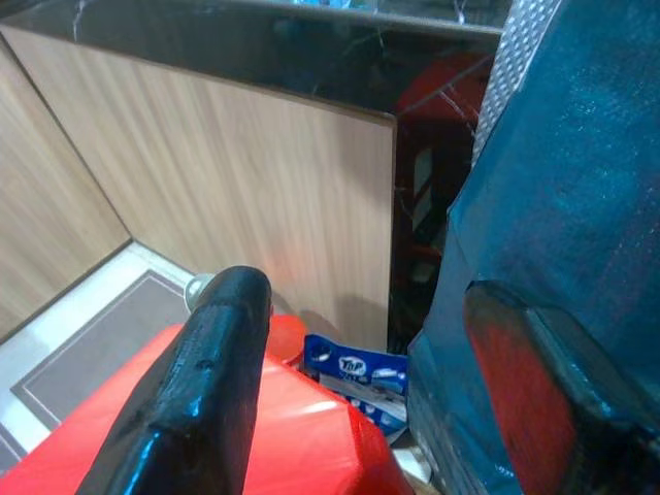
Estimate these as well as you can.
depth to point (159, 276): 115 cm.
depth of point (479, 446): 41 cm.
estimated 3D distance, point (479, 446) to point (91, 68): 84 cm.
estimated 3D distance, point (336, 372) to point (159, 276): 67 cm.
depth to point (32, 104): 91 cm.
